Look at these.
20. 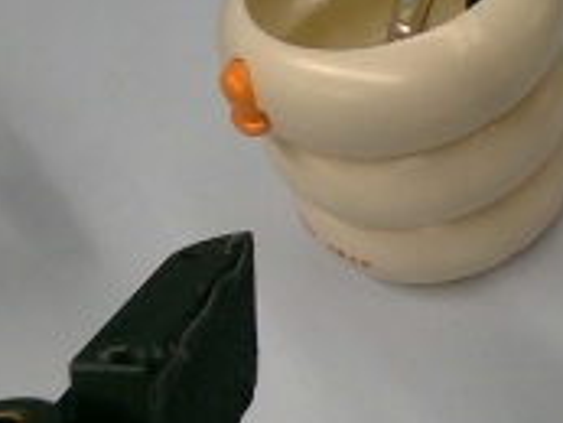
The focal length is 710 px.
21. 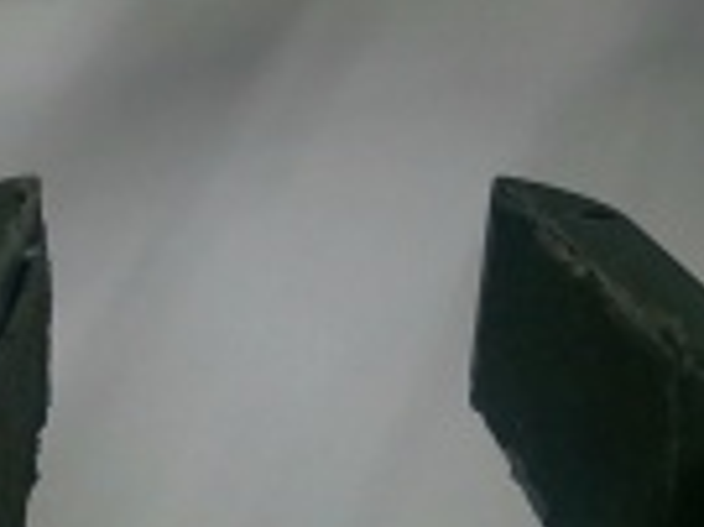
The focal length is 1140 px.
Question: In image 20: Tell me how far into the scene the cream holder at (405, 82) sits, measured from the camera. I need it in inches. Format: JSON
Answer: {"value_in": 6.9}

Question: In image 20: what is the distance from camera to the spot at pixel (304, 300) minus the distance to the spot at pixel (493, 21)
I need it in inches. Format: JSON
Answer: {"value_in": 3.4}

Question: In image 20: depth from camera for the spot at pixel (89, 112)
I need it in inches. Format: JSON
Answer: {"value_in": 14.7}

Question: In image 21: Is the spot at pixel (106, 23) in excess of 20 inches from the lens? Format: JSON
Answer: {"value": false}

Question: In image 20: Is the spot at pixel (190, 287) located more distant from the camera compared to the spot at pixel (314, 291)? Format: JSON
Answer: {"value": false}

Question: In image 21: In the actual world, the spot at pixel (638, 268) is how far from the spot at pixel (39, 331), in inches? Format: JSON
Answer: {"value_in": 1.9}

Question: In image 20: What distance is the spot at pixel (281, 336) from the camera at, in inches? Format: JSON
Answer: {"value_in": 9.9}

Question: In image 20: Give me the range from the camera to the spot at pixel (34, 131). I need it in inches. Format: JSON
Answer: {"value_in": 14.9}

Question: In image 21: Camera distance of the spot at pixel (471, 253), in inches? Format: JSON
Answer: {"value_in": 9.4}

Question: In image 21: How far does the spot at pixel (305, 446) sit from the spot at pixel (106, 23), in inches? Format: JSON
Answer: {"value_in": 4.0}

